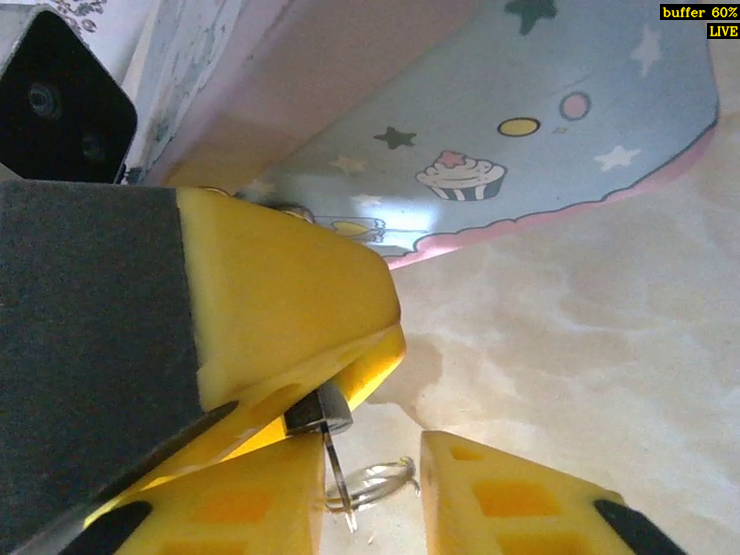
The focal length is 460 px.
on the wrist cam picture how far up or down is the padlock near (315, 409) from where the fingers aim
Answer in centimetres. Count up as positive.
+1.1
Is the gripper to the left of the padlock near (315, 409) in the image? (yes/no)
No
